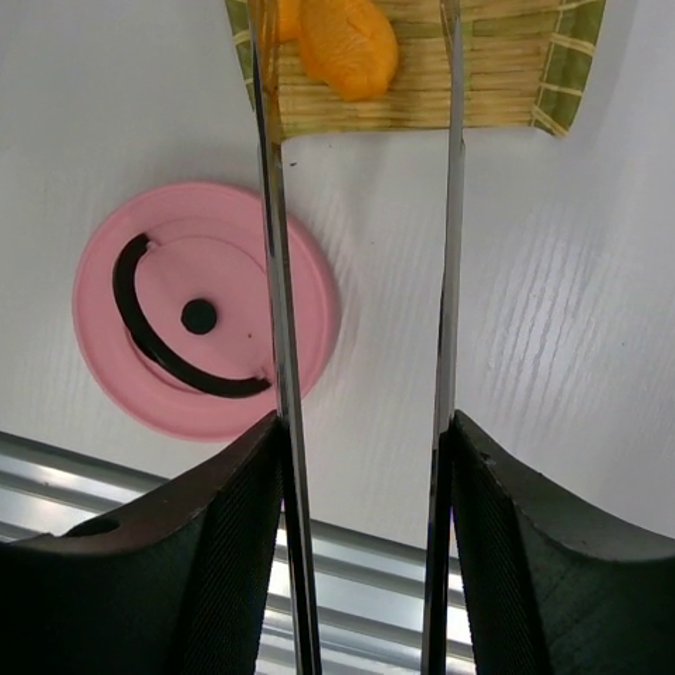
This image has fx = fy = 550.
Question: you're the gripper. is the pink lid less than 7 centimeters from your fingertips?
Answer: No.

